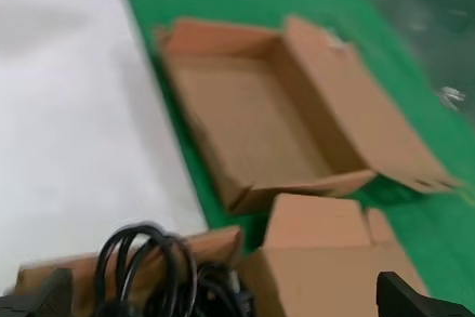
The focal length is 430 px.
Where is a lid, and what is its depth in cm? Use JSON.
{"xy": [366, 113], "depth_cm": 60.7}
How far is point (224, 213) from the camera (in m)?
0.43
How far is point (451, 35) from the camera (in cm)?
342.7
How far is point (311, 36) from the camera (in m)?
0.67
